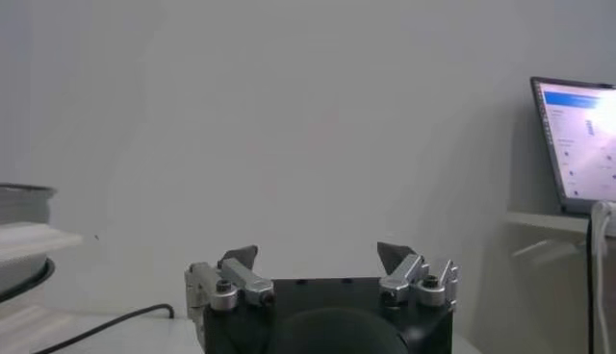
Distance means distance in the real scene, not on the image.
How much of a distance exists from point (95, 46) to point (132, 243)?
36.1 centimetres

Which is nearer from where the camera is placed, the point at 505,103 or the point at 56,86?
the point at 56,86

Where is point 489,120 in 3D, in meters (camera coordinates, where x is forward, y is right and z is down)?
(0.675, 0.384, -0.133)

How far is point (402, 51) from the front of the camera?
0.65 m

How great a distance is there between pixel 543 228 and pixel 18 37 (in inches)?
38.78

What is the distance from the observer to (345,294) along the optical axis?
0.15m

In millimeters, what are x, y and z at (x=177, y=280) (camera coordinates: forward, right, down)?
(586, -246, 182)

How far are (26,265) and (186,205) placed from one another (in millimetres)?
327

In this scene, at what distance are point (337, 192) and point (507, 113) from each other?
0.41 metres

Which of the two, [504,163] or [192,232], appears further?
[504,163]

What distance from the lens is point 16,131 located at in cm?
54.7

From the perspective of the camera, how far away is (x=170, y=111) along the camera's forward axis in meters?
0.58

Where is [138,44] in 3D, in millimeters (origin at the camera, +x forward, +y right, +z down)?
(573, -314, -252)

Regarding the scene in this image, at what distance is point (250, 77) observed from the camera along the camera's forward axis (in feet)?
1.98

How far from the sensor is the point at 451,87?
2.172 feet

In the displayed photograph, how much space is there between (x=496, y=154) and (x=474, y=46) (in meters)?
0.23

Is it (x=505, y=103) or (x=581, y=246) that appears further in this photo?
(x=505, y=103)

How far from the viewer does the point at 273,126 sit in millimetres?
609

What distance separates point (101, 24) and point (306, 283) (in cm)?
64.1

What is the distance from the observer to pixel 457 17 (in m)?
0.66

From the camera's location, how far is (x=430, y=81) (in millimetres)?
655
